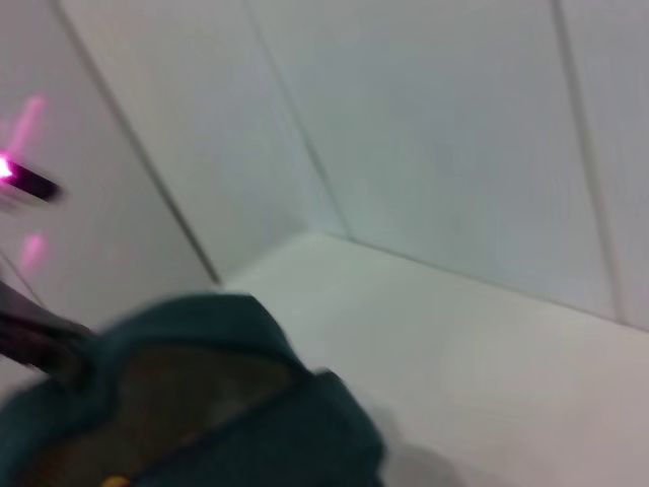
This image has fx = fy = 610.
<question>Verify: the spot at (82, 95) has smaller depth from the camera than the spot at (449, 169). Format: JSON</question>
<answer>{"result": false}</answer>
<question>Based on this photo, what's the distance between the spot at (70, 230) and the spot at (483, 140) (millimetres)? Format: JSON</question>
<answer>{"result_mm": 814}</answer>
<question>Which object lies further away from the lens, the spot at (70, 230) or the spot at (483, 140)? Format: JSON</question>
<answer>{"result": "spot at (70, 230)"}</answer>
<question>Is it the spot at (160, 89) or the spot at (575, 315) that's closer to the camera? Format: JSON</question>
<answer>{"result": "spot at (575, 315)"}</answer>
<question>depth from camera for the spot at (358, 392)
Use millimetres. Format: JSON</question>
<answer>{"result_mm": 534}</answer>
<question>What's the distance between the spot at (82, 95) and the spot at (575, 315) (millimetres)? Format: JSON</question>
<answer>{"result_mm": 809}</answer>
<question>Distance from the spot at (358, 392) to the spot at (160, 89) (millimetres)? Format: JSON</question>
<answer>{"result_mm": 546}</answer>
